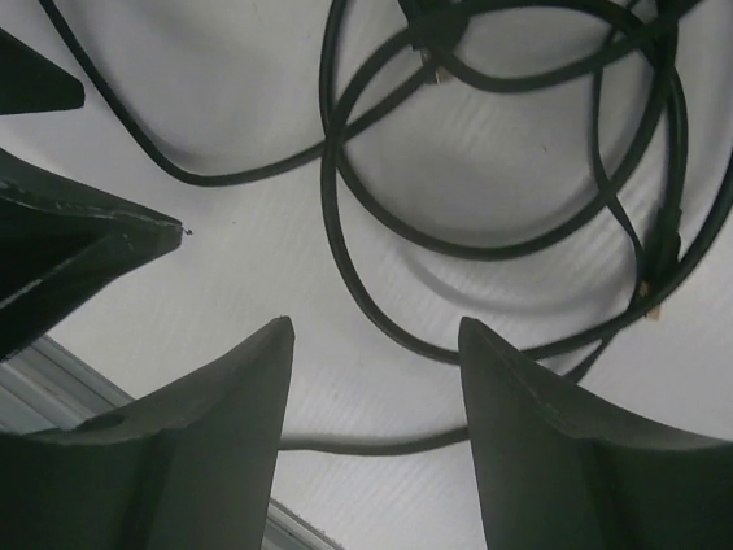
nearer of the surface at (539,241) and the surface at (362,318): The surface at (539,241)
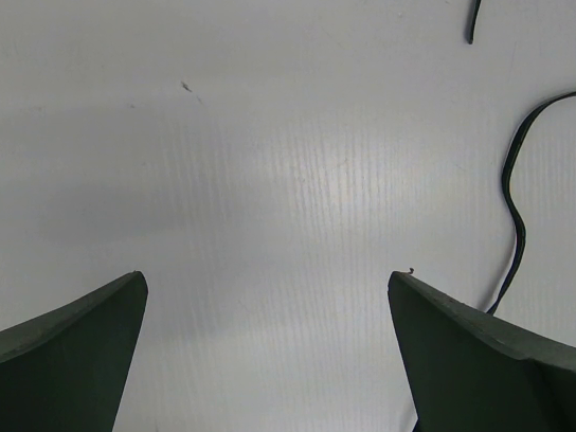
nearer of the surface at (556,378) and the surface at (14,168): The surface at (556,378)
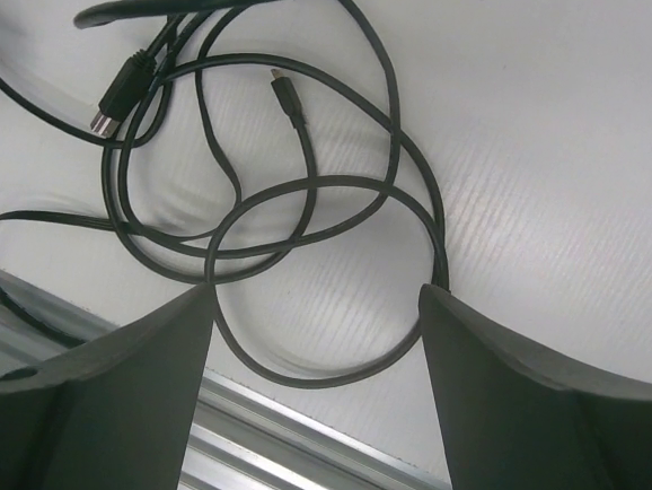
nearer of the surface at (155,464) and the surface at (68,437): The surface at (68,437)
